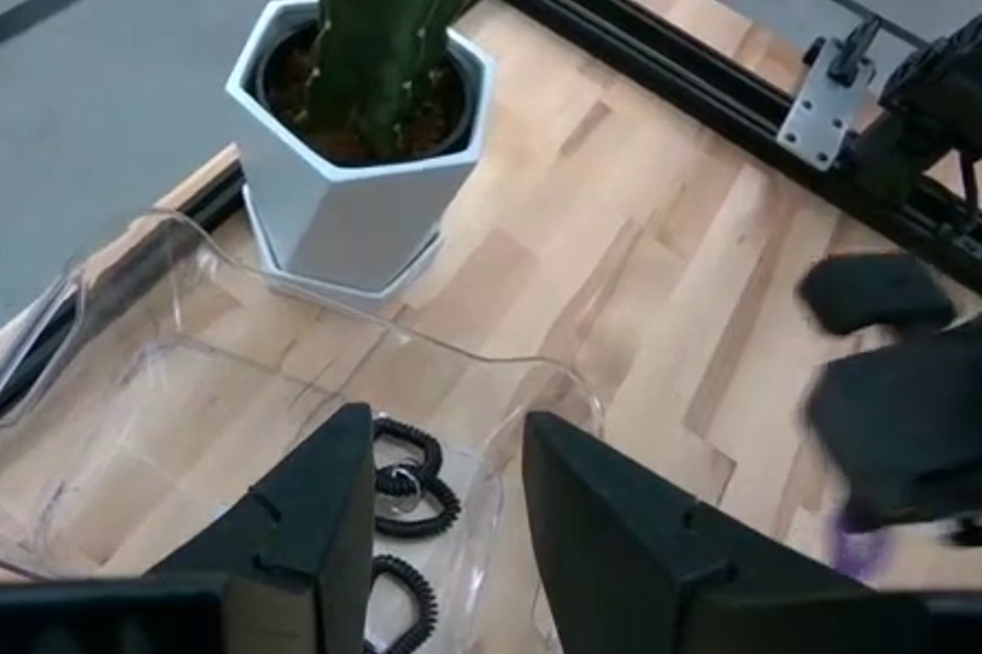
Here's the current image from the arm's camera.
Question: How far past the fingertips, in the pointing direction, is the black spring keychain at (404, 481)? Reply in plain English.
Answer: Approx. 251 mm.

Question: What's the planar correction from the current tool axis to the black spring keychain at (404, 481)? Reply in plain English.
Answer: You'd move 5 mm to the left and 170 mm down.

